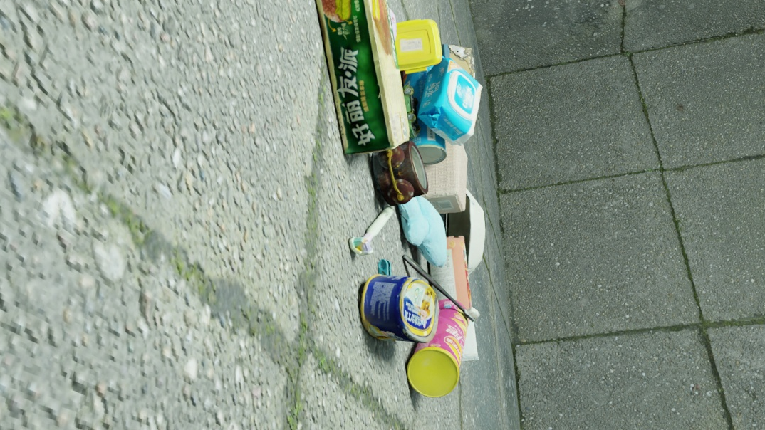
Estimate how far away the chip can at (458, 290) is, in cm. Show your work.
Edge pixels: (447, 237), (464, 360)
Actual size across the view ≈ 21.7 cm
Size in the image = sqrt((464 - 447)^2 + (360 - 237)^2) = 124 px
Focal length ≈ 650 px
Distance from the camera = focal length * actual size / size in the image = 650 * 21.7 / 124 = 113.8 cm
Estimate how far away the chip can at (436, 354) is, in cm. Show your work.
Edge pixels: (461, 309), (418, 393)
Actual size across the view ≈ 14.1 cm
Size in the image = sqrt((461 - 418)^2 + (393 - 309)^2) = 94 px
Distance from the camera = focal length * actual size / size in the image = 650 * 14.1 / 94 = 97.5 cm
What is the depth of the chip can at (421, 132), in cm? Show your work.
Edge pixels: (409, 73), (434, 164)
Actual size across the view ≈ 16.4 cm
Size in the image = sqrt((434 - 409)^2 + (164 - 73)^2) = 94 px
Distance from the camera = focal length * actual size / size in the image = 650 * 16.4 / 94 = 113.4 cm
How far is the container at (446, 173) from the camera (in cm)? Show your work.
Edge pixels: (447, 142), (446, 213)
Actual size across the view ≈ 12.7 cm
Size in the image = sqrt((447 - 446)^2 + (213 - 142)^2) = 71 px
Distance from the camera = focal length * actual size / size in the image = 650 * 12.7 / 71 = 116.3 cm
